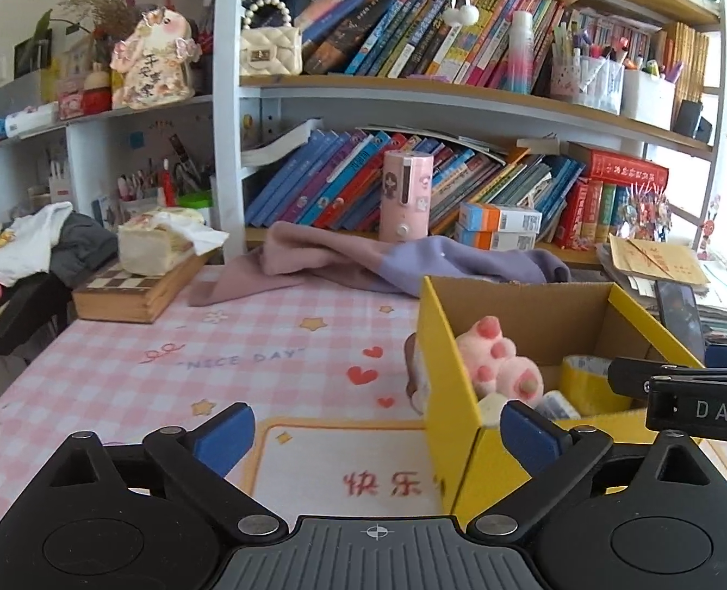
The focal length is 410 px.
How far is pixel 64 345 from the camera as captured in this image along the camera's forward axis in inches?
18.23

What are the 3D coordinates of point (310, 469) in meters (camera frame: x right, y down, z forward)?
(-0.047, 0.151, 0.328)

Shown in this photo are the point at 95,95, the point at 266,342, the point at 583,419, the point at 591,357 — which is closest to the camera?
the point at 583,419

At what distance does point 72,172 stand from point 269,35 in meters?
0.541

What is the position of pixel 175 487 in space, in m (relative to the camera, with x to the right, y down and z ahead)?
(-0.039, 0.039, 0.070)

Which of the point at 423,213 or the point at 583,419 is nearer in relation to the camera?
the point at 583,419

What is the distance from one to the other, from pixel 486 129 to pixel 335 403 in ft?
2.197

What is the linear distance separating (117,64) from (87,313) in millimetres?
431

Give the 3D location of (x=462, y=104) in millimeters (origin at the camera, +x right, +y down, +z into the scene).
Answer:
(180, -356, 680)

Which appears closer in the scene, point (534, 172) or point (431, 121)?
point (534, 172)

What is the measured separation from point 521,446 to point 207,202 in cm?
75.9

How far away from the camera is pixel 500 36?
1.946 feet

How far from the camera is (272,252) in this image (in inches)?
23.82

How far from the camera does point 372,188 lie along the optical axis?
72.7cm

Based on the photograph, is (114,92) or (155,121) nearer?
(114,92)

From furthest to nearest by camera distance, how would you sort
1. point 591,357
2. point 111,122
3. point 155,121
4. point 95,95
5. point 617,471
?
1. point 155,121
2. point 111,122
3. point 95,95
4. point 591,357
5. point 617,471

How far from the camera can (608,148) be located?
792 millimetres

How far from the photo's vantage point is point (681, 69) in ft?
1.596

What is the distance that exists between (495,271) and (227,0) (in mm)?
638

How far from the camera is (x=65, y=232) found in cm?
61.8

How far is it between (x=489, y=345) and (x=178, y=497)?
34.4 cm

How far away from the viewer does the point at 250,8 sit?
54.6 cm

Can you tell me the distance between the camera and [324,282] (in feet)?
2.169
